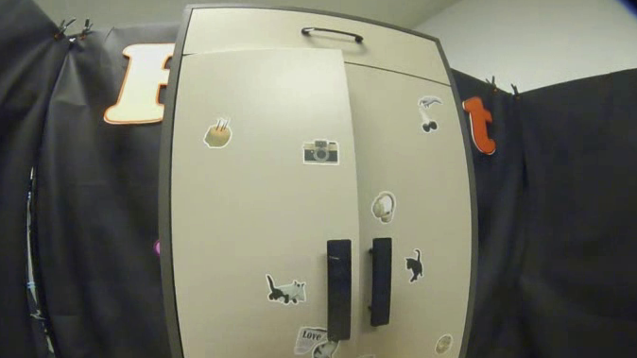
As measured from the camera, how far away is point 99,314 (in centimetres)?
54.1

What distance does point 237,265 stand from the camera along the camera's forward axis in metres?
0.355

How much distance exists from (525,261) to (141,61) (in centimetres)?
148.2

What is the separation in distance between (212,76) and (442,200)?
0.419m

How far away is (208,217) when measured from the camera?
359mm

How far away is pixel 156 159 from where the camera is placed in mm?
679

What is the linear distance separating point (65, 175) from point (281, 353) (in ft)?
2.326

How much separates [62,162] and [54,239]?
0.227 m

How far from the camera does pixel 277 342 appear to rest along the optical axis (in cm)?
33.6

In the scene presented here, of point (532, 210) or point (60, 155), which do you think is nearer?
point (60, 155)

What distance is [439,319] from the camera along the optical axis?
1.416 feet

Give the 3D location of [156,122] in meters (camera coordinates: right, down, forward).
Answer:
(-0.405, -0.186, 0.692)

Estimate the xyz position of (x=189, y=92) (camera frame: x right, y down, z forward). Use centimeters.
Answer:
(-17.6, -15.0, 39.1)

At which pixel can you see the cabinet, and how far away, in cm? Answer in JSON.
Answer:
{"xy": [318, 233], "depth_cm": 38.1}

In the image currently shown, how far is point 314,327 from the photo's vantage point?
0.349 meters

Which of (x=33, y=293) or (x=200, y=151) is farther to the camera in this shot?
(x=33, y=293)

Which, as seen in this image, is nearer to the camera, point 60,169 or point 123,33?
point 60,169

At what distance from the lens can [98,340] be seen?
515 mm
